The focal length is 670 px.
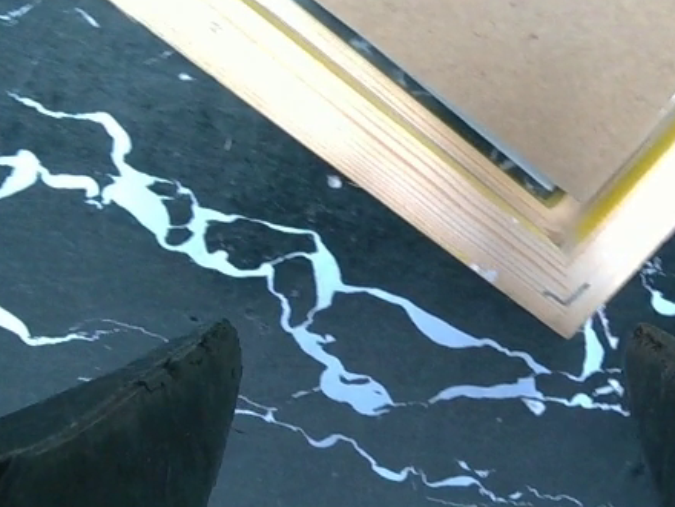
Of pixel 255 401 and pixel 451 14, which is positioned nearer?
pixel 451 14

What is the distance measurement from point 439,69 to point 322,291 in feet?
0.20

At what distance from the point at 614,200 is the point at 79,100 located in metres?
0.12

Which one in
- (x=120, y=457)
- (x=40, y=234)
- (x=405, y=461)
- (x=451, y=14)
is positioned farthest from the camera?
(x=405, y=461)

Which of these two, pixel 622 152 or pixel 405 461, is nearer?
pixel 622 152

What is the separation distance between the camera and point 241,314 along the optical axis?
0.562ft

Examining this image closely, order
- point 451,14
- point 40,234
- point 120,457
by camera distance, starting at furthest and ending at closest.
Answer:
1. point 40,234
2. point 451,14
3. point 120,457

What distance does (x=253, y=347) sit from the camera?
175 mm

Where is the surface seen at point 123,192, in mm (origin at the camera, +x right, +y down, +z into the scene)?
(-48, -14, 161)

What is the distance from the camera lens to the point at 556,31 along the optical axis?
0.14 meters

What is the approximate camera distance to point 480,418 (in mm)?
181

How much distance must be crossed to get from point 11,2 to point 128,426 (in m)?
0.10

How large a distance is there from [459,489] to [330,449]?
40mm

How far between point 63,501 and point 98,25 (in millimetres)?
100

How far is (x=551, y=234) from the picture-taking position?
14.5cm

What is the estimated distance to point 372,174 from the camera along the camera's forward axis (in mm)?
144

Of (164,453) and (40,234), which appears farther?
(40,234)

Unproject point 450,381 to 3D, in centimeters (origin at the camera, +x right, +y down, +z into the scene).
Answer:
(3.1, 3.5, 17.7)

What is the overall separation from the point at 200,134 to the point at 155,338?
0.177ft

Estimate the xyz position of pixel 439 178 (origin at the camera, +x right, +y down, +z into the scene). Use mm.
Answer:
(23, -16, 143)

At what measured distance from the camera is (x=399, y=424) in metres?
0.18

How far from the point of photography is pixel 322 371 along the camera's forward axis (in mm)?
177

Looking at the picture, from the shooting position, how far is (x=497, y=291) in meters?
0.17
